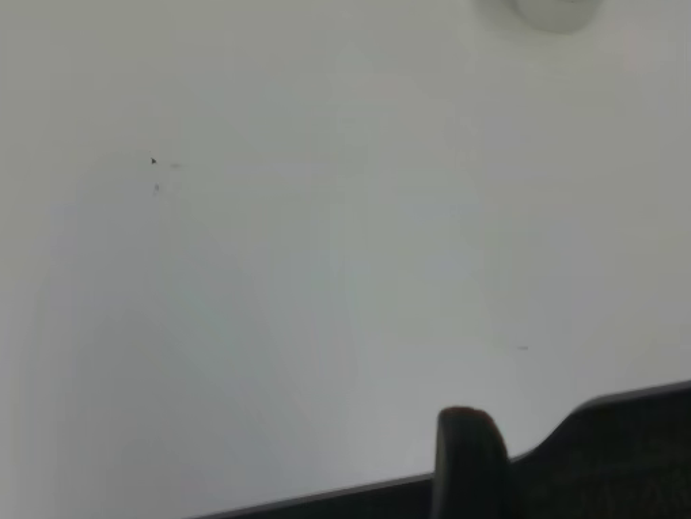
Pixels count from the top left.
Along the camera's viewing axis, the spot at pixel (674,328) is 0.512 metres out.
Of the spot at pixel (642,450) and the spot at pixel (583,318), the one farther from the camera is the spot at pixel (642,450).
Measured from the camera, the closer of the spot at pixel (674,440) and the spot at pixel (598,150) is the spot at pixel (598,150).
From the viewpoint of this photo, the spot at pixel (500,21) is 0.613 metres away.
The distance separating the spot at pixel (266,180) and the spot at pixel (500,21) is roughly 0.213 metres.
